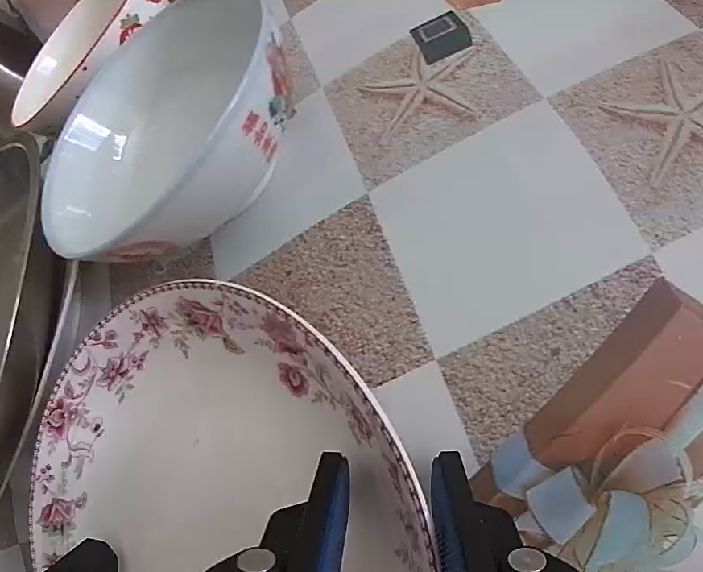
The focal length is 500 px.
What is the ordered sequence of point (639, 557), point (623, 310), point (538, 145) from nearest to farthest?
1. point (639, 557)
2. point (623, 310)
3. point (538, 145)

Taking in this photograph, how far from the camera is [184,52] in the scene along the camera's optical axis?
18.5cm

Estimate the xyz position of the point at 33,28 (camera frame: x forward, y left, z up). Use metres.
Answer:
(0.298, 0.257, 0.213)

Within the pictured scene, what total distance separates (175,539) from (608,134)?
0.637 feet

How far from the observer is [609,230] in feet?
0.395

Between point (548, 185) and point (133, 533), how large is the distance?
7.46 inches

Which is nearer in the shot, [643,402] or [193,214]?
[643,402]

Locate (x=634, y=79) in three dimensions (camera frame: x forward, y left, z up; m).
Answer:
(0.129, -0.087, 0.068)

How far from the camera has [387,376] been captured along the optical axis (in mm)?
139

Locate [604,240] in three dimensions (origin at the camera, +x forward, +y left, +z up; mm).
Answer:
(120, -67, 14)

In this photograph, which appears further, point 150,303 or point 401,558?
point 150,303

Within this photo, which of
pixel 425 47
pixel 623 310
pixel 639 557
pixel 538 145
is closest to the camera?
pixel 639 557

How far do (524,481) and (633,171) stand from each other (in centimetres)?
9.1

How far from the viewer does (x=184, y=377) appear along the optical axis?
163 millimetres

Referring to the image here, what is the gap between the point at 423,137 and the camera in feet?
0.521

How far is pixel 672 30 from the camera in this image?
0.127m

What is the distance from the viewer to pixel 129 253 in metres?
0.141

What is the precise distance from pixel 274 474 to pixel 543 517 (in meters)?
0.078

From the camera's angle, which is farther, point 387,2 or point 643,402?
point 387,2

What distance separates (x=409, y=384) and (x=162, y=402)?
9.2cm

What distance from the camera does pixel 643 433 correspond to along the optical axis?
0.331 feet

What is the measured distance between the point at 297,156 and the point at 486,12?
0.092 m

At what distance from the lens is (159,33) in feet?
0.594
